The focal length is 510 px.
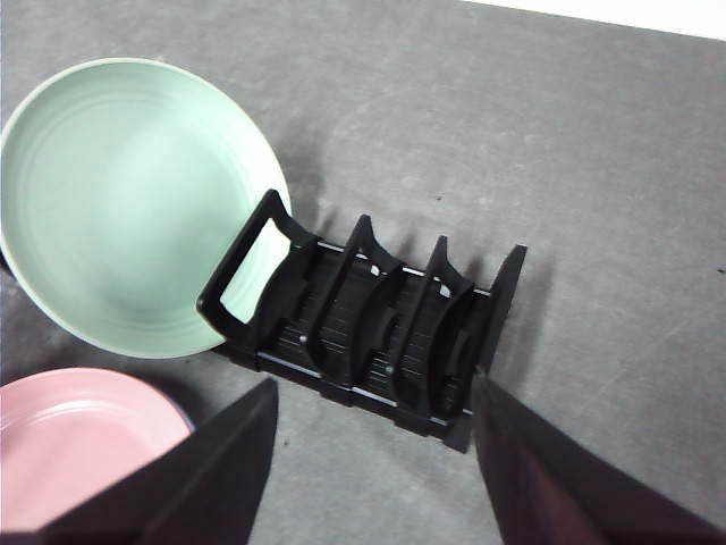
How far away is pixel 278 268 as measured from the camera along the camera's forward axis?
395 millimetres

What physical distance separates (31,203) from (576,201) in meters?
0.398

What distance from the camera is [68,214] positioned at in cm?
32.2

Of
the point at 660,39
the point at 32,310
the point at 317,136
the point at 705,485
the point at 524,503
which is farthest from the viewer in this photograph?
the point at 660,39

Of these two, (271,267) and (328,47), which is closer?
(271,267)

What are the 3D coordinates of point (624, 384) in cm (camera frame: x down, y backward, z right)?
(7.8, -35.2, 17.3)

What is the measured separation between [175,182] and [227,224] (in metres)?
0.049

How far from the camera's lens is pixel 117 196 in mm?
345

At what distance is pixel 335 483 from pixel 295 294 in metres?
0.139

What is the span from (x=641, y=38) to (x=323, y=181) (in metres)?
0.373

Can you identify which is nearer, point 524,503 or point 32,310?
point 524,503

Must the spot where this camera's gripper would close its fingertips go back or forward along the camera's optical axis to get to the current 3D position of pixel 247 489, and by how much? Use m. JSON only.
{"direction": "back", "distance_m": 0.023}

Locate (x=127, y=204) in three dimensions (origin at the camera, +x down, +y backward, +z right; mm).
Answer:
(-45, -350, -167)

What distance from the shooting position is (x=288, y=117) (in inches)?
20.56

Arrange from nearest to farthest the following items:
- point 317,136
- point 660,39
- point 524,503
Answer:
point 524,503, point 317,136, point 660,39

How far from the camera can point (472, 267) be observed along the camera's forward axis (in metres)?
0.412

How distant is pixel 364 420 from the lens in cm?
35.4

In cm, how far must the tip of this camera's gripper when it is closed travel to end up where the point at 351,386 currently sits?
22.8

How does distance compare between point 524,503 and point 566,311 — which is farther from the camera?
point 566,311

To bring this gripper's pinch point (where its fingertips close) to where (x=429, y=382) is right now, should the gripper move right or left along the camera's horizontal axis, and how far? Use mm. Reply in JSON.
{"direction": "right", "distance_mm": 37}

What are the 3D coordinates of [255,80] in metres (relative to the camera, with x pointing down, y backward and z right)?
(-0.207, -0.558, -0.126)

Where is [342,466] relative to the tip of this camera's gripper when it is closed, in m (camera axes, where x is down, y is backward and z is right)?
(0.100, -0.216, -0.021)

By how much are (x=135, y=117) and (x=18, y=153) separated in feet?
0.266

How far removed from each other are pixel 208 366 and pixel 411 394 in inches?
6.26

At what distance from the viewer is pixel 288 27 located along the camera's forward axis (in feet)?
1.980

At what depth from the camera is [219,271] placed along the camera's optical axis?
0.336 m

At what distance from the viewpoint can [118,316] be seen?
0.330 metres
